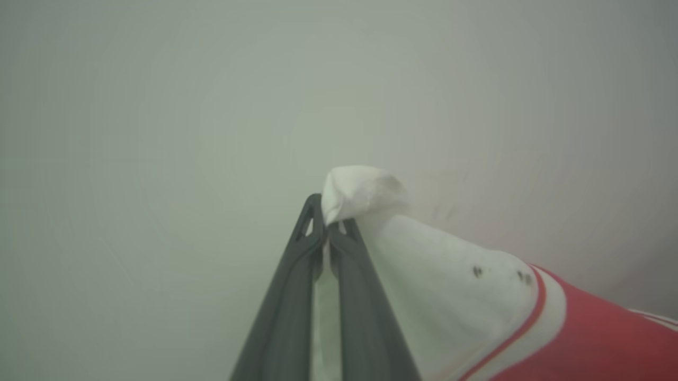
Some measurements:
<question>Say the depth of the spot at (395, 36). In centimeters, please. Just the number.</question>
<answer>17.8</answer>
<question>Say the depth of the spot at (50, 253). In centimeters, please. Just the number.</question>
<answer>19.2</answer>
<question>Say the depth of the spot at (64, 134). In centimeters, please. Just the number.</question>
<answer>17.7</answer>
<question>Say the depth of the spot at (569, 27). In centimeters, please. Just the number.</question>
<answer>19.9</answer>
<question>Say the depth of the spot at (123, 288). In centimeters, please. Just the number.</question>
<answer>20.0</answer>
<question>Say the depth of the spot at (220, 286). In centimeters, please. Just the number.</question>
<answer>20.3</answer>
